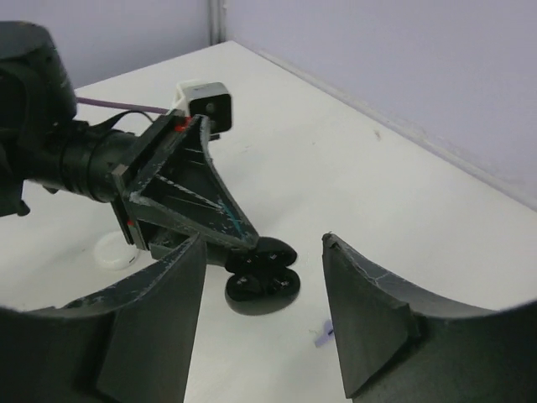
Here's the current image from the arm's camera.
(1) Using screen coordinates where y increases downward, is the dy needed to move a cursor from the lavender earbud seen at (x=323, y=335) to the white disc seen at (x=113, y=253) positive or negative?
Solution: negative
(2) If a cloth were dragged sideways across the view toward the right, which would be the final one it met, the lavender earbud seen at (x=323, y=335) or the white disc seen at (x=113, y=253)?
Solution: the lavender earbud
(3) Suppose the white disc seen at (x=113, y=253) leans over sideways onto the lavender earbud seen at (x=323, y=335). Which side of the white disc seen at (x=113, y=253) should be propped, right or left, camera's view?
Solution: right
